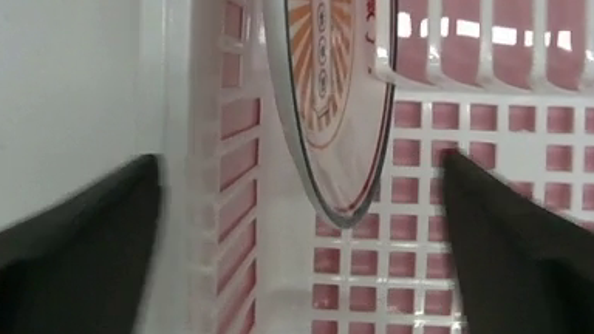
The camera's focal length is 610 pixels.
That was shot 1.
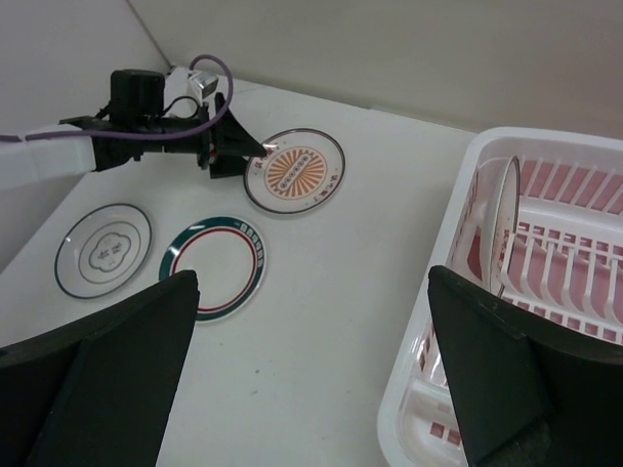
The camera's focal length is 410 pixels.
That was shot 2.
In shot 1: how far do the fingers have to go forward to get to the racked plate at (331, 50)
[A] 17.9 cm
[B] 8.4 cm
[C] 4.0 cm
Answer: B
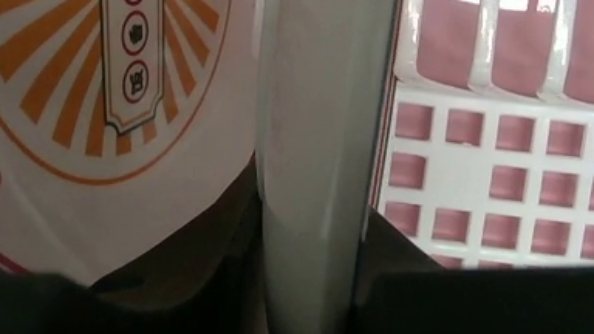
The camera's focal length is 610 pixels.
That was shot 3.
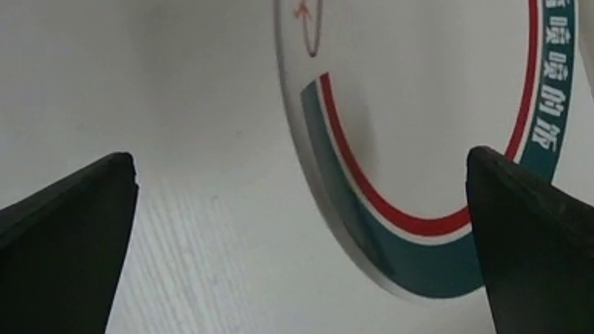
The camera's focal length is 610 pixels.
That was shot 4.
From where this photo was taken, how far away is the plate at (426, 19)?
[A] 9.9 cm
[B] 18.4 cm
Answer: B
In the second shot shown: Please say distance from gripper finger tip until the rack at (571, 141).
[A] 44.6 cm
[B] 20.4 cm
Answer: A
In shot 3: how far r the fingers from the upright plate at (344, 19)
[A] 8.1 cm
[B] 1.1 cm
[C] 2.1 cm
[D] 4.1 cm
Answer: A
